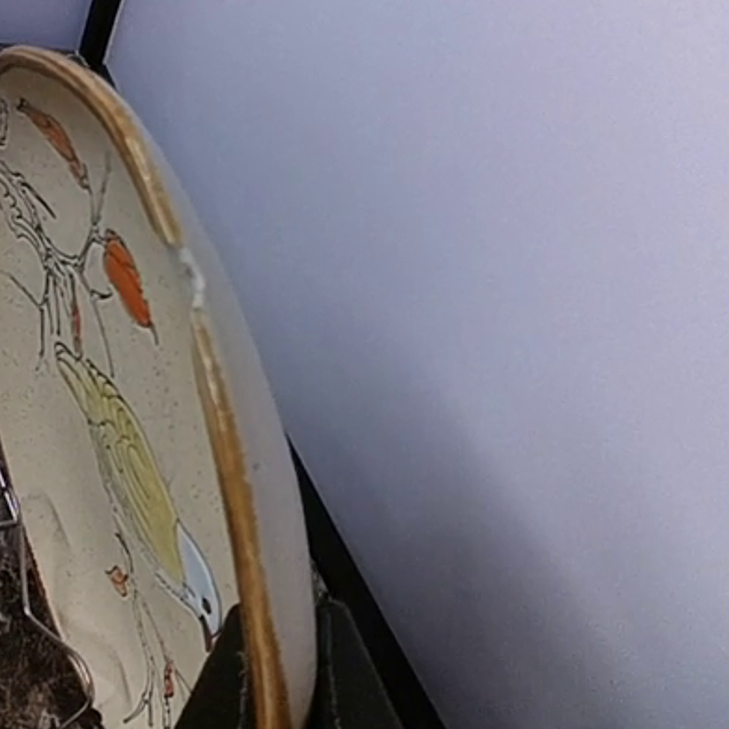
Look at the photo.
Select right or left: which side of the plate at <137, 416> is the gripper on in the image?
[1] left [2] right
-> [2] right
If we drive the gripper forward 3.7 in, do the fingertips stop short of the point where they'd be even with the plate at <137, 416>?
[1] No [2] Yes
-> [1] No
